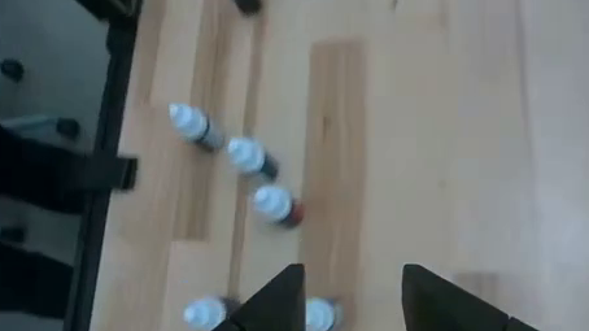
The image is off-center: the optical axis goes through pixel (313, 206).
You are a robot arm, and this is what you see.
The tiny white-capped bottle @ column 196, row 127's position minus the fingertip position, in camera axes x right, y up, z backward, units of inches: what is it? (-3.2, 2.6, -5.7)
